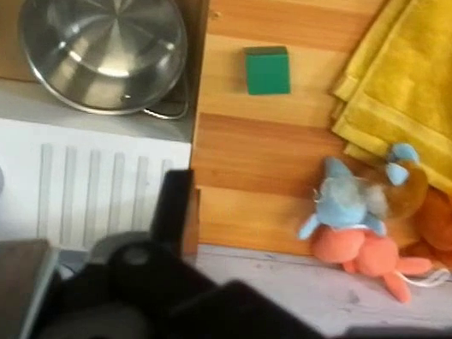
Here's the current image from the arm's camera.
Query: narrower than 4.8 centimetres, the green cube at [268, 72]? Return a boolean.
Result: True
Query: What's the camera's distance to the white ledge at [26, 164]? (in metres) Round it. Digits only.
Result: 0.48
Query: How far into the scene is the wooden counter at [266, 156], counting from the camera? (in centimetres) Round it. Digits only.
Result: 48
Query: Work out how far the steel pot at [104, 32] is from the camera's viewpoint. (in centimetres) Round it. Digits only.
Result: 51
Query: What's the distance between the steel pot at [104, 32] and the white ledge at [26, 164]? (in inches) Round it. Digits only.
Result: 5
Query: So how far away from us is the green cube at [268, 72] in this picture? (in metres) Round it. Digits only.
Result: 0.45
